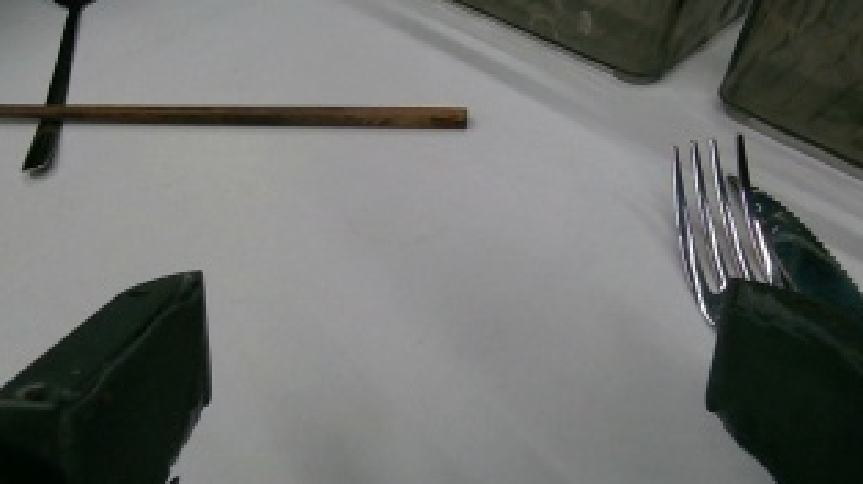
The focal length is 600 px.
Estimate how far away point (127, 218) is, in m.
0.20
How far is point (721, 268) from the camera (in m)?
0.16
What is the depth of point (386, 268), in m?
0.17
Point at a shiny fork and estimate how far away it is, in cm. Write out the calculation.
Pixel: (724, 248)
Opposite edges: (681, 240), (755, 218)
Size in pixels = sqrt((755 - 681)**2 + (240 - 218)**2) = 77 px
True size ~ 2.2 cm
Distance = focal length * true size / size in pixels = 600 * 2.2 / 77 = 17.1 cm
